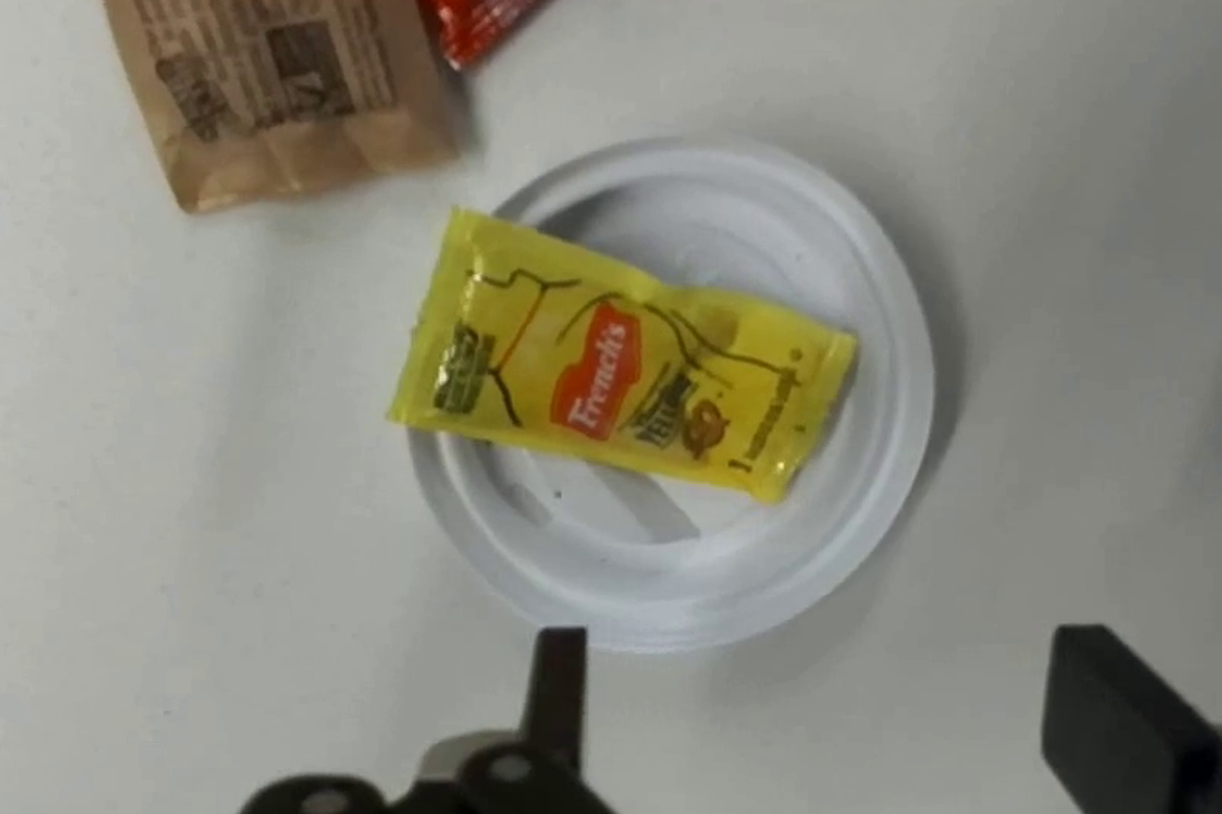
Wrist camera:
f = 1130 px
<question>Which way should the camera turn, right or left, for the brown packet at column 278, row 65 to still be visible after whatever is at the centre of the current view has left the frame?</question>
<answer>left</answer>
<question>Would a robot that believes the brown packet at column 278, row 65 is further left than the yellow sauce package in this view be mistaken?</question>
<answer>no</answer>
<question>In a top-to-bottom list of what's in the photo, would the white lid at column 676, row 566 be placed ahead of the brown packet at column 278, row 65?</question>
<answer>no</answer>
